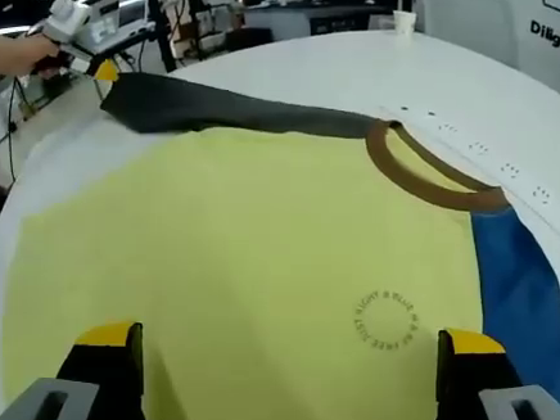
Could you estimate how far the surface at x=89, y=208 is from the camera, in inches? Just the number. 8.9
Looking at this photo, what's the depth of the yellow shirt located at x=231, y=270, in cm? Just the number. 16.2
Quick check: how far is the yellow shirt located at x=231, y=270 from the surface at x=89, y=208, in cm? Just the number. 17.9
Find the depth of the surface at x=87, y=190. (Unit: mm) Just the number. 250
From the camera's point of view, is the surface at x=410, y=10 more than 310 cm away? No
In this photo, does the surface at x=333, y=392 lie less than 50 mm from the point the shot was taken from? No
